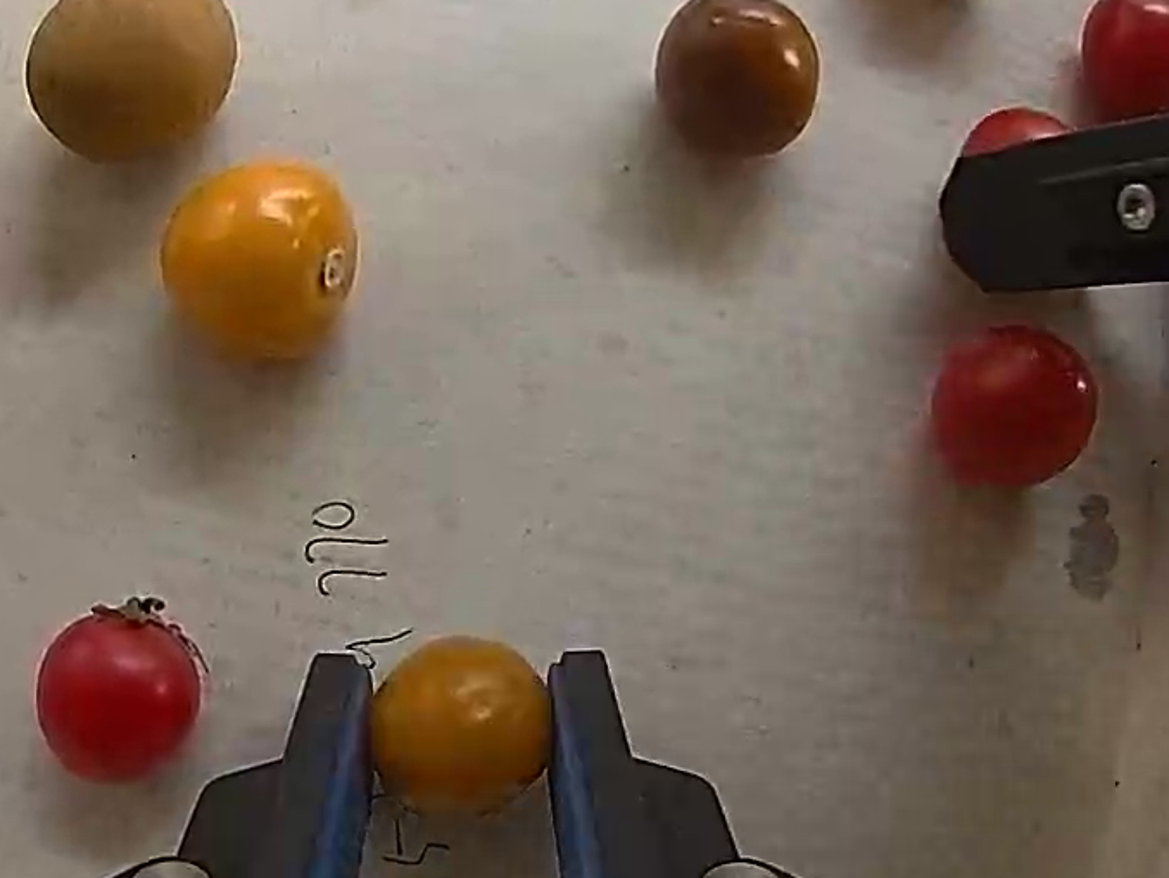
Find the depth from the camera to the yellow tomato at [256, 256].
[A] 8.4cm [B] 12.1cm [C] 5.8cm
B
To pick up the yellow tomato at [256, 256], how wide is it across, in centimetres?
2.3cm
